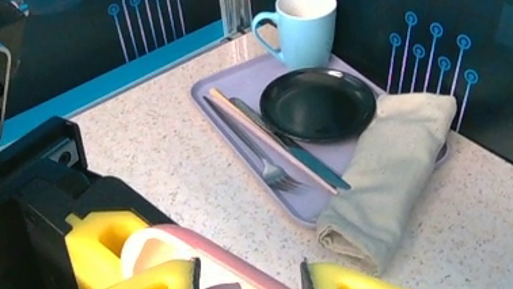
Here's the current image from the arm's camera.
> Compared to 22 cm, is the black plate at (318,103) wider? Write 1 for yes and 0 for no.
0
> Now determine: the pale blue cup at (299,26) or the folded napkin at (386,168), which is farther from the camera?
The pale blue cup.
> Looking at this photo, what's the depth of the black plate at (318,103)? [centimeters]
70.9 cm.
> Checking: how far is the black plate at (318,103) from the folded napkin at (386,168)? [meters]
0.149 m.
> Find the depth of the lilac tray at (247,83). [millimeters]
763 mm.
